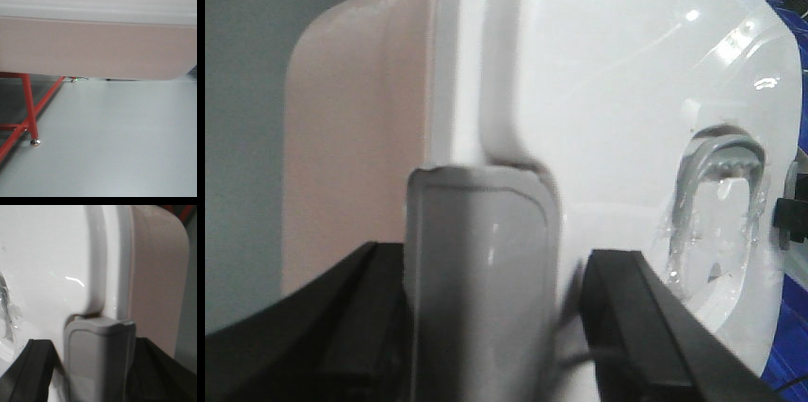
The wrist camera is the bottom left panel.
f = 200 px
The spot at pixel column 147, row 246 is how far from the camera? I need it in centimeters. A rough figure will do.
It's roughly 10 centimeters from the lens.
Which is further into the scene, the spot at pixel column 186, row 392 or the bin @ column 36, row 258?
Looks like the bin @ column 36, row 258.
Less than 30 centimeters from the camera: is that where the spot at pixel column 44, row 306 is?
Yes
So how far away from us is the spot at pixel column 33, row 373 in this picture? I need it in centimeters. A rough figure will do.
Maybe 8 centimeters.
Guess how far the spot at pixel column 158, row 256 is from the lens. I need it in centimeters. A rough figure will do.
The camera is 11 centimeters from the spot at pixel column 158, row 256.
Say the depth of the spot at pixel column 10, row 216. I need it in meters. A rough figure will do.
The spot at pixel column 10, row 216 sits about 0.11 meters away.
